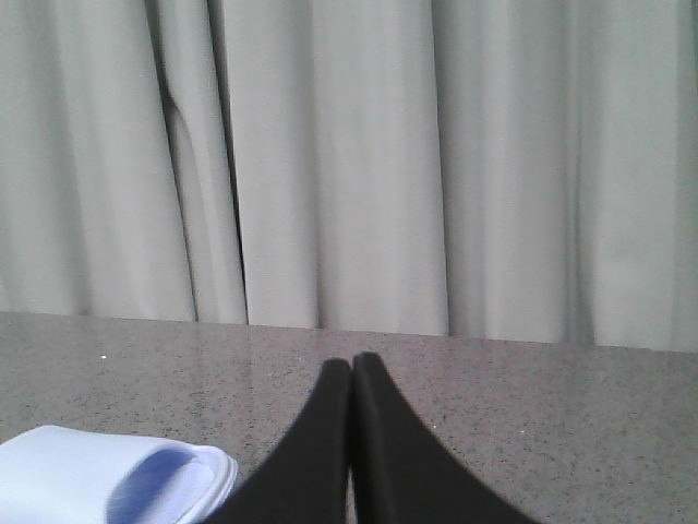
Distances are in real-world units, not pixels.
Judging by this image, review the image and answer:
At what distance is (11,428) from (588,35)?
2.230ft

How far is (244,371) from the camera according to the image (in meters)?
0.58

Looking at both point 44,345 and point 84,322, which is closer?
point 44,345

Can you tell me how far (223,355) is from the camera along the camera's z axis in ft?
2.04

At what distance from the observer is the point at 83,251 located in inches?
29.96

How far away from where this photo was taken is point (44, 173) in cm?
72.4

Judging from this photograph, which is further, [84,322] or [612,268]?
[84,322]

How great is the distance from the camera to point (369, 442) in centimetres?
8.1

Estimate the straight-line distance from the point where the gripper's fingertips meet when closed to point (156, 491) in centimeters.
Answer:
20.8

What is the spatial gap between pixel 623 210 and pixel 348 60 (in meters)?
0.35

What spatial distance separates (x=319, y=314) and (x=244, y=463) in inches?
11.77

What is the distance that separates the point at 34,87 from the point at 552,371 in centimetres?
72.2

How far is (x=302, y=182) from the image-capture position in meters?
0.66

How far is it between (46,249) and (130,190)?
16.1 cm

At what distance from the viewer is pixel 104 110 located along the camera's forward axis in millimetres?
689

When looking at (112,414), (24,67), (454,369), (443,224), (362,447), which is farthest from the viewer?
(24,67)

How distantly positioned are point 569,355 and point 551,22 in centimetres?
35.9

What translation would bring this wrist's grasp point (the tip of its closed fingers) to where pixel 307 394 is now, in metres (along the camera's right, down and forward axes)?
(-0.046, 0.110, 0.408)

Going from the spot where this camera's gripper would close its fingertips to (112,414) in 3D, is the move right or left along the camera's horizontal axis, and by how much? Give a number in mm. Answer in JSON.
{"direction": "left", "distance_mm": 224}

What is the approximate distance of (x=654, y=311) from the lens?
0.60 meters

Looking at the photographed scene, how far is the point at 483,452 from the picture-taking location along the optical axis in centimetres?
42.8

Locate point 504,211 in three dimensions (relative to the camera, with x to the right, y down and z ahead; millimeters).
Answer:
(173, -45, 609)

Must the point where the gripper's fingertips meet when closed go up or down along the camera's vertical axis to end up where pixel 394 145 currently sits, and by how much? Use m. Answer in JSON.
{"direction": "up", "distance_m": 0.154}

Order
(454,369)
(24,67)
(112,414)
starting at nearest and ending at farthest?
(112,414) < (454,369) < (24,67)

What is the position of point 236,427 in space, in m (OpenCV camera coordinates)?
(-0.103, 0.156, 0.473)

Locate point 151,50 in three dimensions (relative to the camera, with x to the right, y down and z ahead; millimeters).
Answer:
(-257, -254, 684)

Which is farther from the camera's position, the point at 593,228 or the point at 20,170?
the point at 20,170
